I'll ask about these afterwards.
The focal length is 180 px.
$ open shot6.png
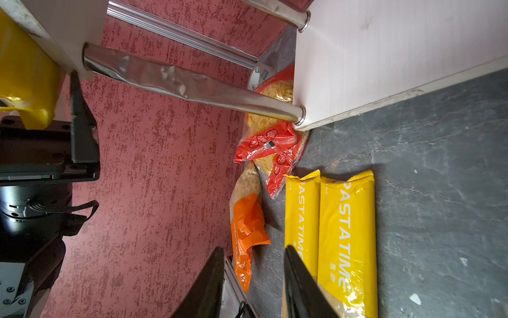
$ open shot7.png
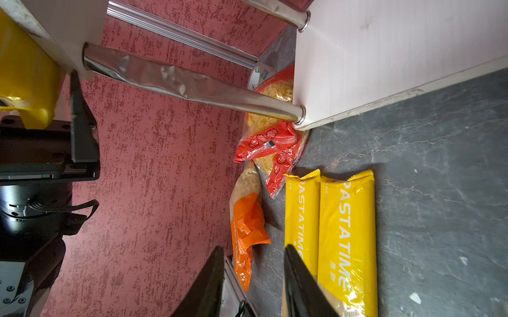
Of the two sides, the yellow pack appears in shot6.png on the right.
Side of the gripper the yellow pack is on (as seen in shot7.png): right
